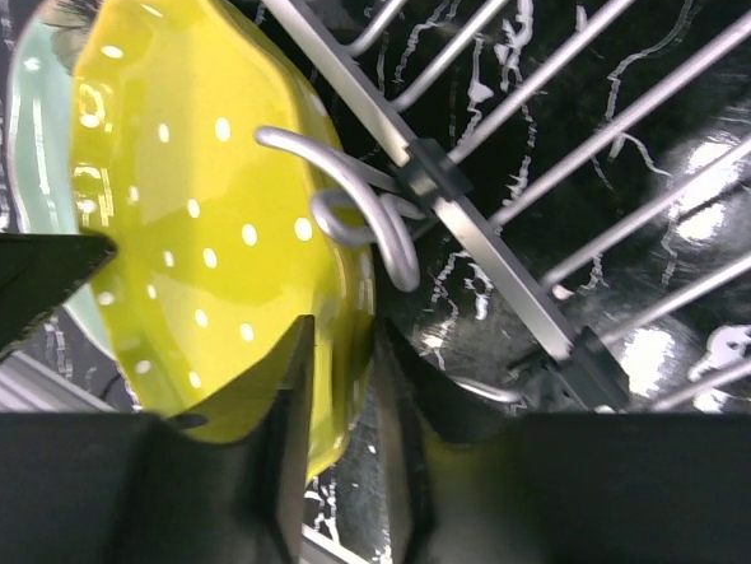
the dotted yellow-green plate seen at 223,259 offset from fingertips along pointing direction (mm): 54
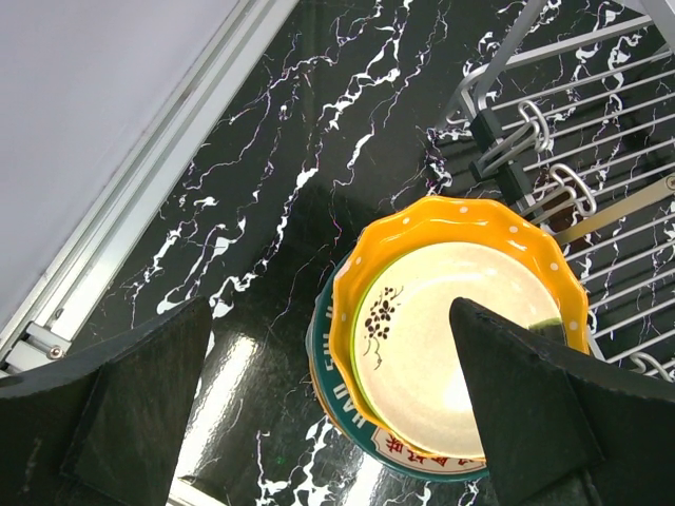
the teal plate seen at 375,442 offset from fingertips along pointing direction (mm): 9
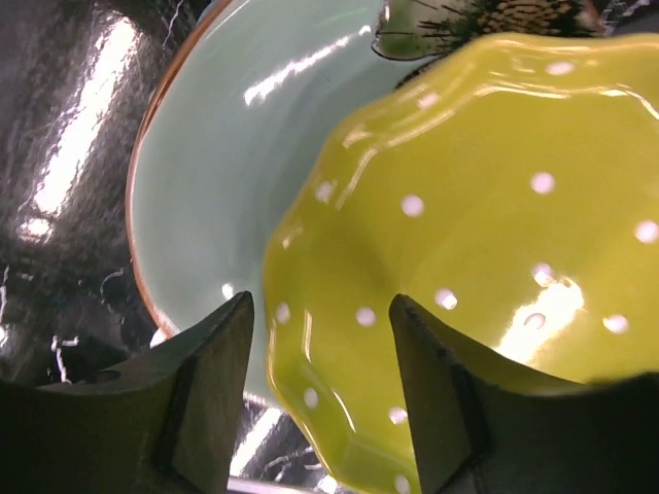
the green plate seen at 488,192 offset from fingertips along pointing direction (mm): 25
